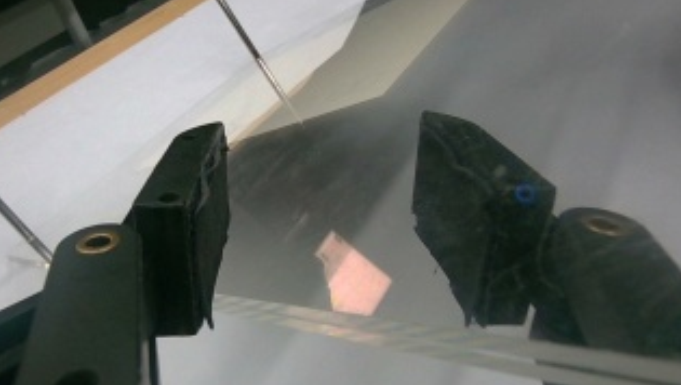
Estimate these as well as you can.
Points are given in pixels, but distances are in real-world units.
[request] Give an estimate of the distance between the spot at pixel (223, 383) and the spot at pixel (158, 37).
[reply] 38.7 cm
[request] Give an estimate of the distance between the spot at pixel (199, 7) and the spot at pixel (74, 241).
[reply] 50.3 cm
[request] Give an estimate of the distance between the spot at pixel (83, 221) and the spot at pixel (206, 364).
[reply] 13.5 cm
